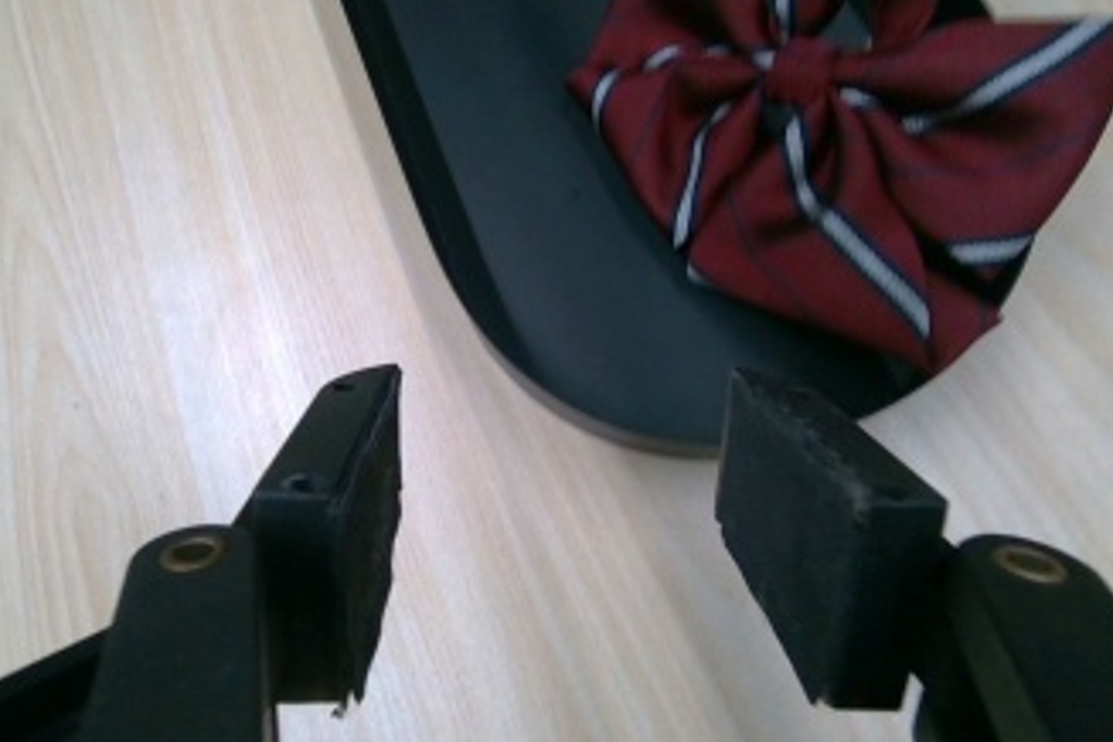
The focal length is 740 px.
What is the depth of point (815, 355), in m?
0.201
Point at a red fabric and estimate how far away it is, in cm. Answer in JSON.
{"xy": [852, 175], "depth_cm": 17.3}
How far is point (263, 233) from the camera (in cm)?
23.7
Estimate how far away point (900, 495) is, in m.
0.068
